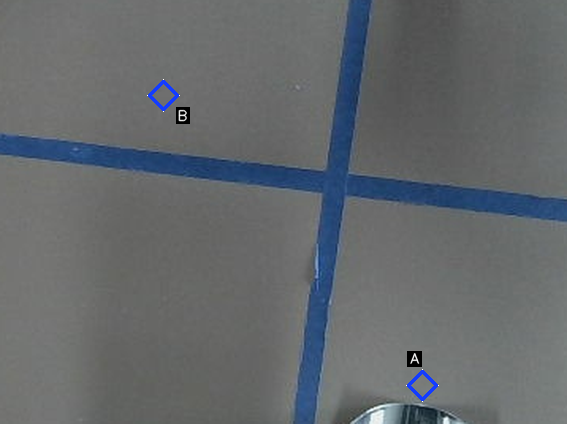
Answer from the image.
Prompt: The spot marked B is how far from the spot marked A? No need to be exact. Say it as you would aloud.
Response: Eighteen centimetres

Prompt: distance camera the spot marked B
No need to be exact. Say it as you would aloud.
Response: Thirty-five centimetres

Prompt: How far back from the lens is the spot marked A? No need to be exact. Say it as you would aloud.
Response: Thirty-three centimetres

